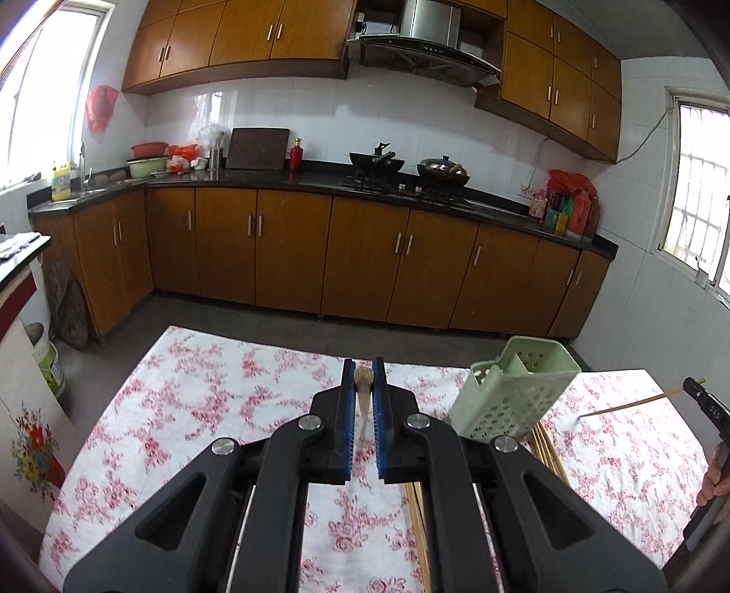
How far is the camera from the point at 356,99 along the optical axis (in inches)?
58.68

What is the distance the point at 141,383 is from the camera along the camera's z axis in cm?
28.3

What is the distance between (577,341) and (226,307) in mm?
2499

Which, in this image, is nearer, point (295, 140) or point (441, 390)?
point (441, 390)

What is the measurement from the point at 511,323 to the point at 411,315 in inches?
26.82

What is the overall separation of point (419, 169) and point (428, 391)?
1.409 m

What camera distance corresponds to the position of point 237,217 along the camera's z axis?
4.214 feet

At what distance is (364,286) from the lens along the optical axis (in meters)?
1.485

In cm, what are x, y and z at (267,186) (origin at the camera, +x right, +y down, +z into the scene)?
(-46.4, -52.6, 122.4)

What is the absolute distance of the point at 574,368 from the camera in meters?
0.257

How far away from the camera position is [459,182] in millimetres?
1424

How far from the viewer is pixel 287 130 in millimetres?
1542

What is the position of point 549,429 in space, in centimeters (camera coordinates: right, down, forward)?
(29.0, 20.8, 33.6)

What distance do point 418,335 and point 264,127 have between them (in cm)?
164.8

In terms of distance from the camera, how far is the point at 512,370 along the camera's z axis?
0.974ft

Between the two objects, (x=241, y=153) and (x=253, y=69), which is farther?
(x=241, y=153)

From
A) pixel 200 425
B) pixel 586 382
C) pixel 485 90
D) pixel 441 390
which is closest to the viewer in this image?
pixel 200 425

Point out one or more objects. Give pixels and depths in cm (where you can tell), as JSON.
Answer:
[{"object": "floral tablecloth", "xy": [205, 402], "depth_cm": 29.8}, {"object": "white bucket", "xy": [46, 360]}, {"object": "wooden chopstick", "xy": [363, 388]}, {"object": "pale green perforated utensil holder", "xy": [510, 392], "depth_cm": 24.7}]
